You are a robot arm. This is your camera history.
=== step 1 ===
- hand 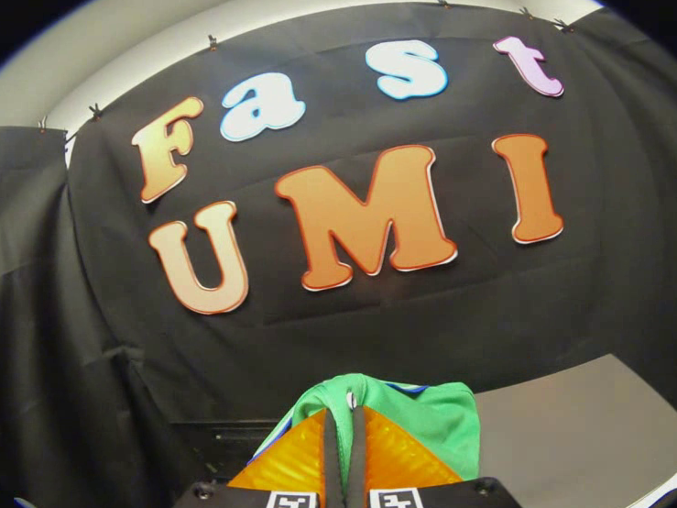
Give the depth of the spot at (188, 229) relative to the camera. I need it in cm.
77.0 centimetres

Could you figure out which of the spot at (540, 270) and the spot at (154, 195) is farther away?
the spot at (154, 195)

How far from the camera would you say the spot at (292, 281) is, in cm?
73.4 centimetres

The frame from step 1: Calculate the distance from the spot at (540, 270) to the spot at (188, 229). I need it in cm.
97.0 centimetres

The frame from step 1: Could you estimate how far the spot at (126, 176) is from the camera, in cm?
80.5 centimetres

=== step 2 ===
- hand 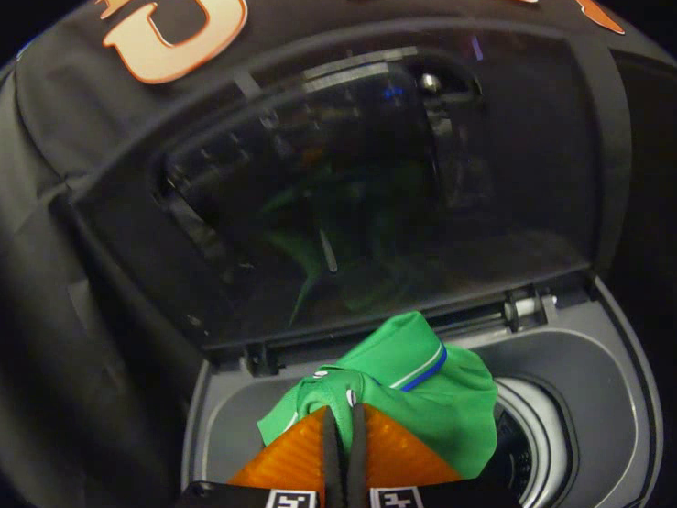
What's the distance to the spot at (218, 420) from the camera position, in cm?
24.8 centimetres

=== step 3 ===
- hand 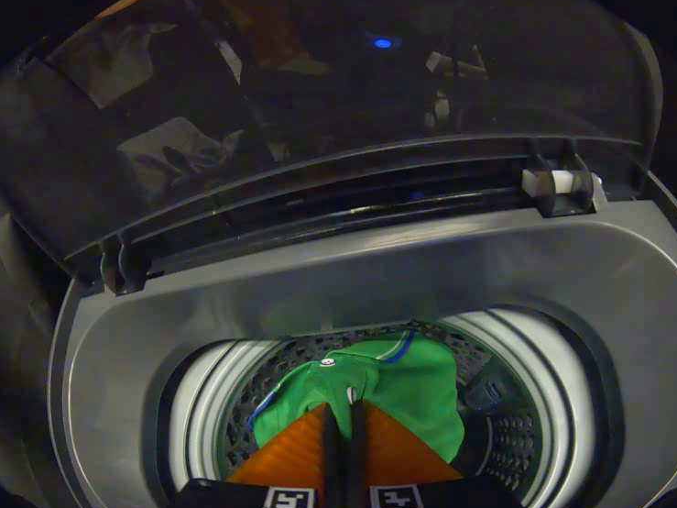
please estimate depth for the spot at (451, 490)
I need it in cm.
5.1 centimetres

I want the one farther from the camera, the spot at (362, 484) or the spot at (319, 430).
the spot at (319, 430)

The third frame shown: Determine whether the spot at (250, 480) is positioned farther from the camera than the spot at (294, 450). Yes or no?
no

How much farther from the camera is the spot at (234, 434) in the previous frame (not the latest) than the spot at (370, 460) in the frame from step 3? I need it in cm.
17.1 centimetres

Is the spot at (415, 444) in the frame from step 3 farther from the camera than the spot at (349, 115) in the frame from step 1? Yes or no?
no

